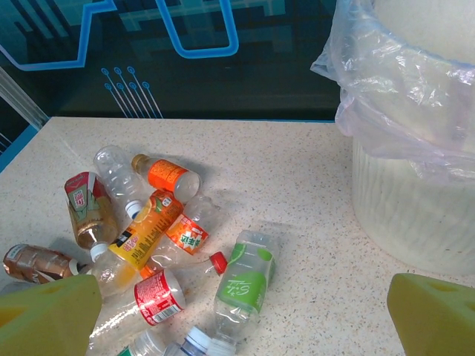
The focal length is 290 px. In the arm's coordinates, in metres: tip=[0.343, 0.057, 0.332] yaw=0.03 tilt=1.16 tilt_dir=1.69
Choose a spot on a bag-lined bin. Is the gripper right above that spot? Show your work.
Bag-lined bin: pixel (415, 208)
Going straight down, the gripper lands: below the picture
Offset right in the picture ≈ 0.135 m
Offset up in the picture ≈ 0.121 m
Picture right, in the arm's axes = (cos(yaw), sin(yaw)) = (cos(0.03), sin(0.03)) = (1.000, 0.030)
Picture up, in the arm's axes = (-sin(yaw), cos(yaw)) = (-0.030, 1.000)
Move = offset right * picture right + offset up * picture up = 0.135 * (1.000, 0.030) + 0.121 * (-0.030, 1.000) = (0.131, 0.125) m
Target = tip + move = (0.343, 0.057) + (0.131, 0.125) = (0.474, 0.182) m
Distance to move = sqrt(0.131^2 + 0.125^2) = 0.181 m
Lined up (within 0.02 m)? 0.181 >= 0.02, so no
